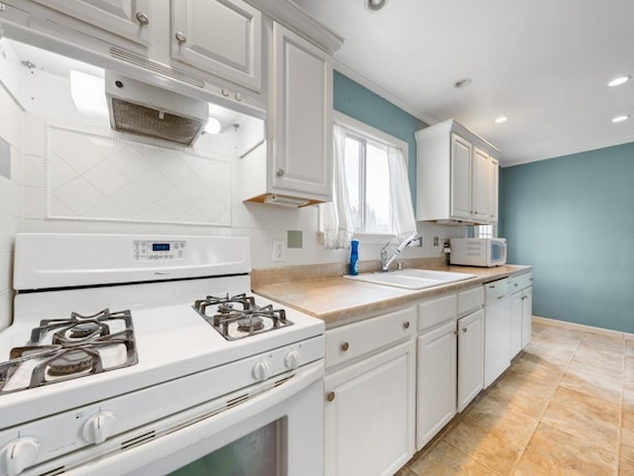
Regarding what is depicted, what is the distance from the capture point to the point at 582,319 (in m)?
3.52

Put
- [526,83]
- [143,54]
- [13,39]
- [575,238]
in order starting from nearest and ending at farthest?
[13,39], [143,54], [526,83], [575,238]

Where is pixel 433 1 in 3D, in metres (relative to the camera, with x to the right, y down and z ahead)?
(0.59, -1.19, 1.37)

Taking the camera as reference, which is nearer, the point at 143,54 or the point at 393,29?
the point at 143,54

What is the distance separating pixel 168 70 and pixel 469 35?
168 centimetres

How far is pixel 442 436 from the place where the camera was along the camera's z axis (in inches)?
63.4

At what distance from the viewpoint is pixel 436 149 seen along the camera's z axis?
2.42m

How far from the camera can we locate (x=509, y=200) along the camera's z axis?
4.18m

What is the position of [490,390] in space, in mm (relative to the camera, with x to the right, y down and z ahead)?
(1342, 1177, 2094)

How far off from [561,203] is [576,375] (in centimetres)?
237

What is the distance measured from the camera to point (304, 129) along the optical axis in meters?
1.31

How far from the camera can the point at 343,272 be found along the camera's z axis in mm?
1891

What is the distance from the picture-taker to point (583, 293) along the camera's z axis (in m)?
3.51

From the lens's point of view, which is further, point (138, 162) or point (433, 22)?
point (433, 22)

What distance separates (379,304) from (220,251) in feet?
2.47

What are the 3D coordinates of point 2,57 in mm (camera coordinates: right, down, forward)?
(-936, -538, 819)

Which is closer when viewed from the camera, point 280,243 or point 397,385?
point 397,385

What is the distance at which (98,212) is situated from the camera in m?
1.06

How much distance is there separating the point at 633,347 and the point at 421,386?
11.1 feet

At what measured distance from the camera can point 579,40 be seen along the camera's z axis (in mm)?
1639

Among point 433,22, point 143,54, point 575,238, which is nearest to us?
point 143,54

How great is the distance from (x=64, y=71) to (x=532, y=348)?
419 cm

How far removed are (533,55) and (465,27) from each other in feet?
1.98
